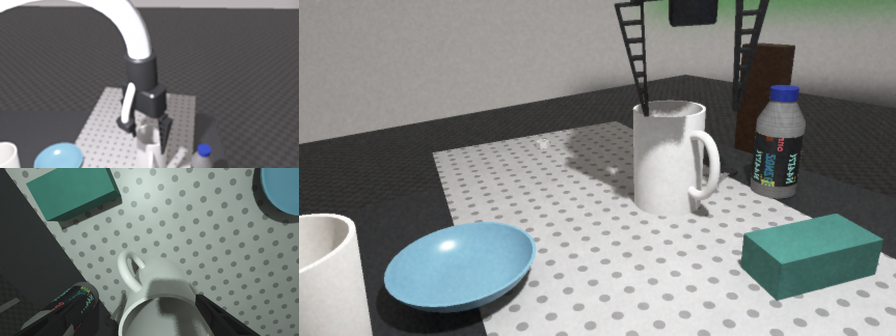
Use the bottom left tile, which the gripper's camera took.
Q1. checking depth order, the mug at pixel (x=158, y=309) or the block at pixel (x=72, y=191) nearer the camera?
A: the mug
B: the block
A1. B

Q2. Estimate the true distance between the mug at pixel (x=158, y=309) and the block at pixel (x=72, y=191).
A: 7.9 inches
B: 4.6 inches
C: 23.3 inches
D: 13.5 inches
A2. A

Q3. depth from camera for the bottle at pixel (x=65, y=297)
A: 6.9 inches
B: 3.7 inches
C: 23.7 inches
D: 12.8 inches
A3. A

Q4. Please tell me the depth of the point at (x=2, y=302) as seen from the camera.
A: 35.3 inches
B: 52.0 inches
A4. B

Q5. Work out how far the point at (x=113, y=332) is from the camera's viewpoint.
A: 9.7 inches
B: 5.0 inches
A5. A

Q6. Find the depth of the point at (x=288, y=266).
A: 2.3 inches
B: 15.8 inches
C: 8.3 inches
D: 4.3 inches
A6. C

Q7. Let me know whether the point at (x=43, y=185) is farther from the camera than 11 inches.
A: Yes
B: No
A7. B

